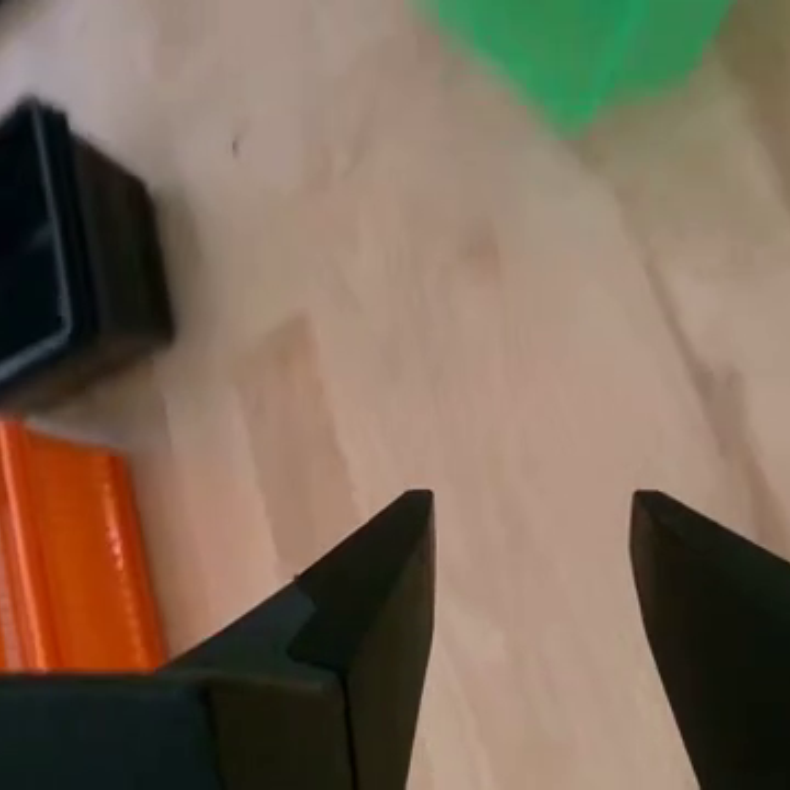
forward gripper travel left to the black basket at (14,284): 0.284 meters
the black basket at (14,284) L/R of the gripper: Left
